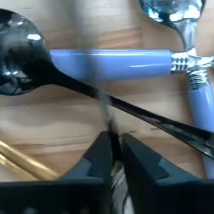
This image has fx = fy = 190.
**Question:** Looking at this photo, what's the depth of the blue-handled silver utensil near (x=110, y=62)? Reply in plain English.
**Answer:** The distance from the camera to the blue-handled silver utensil near (x=110, y=62) comes out to 8.8cm.

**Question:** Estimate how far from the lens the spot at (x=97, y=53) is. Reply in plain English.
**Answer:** The distance from the camera to the spot at (x=97, y=53) comes out to 8.8cm.

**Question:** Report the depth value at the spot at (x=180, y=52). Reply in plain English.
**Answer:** Relative to the camera, the spot at (x=180, y=52) sits at a depth of 9.4cm.

